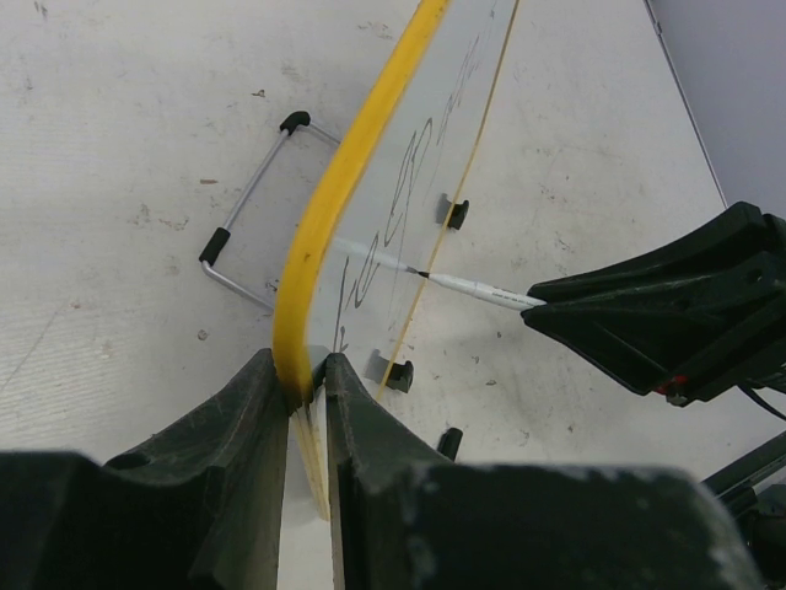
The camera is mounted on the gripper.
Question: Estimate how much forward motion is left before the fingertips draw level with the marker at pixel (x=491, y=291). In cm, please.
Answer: about 13.5 cm

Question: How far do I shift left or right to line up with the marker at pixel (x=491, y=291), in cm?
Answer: 11.0 cm right

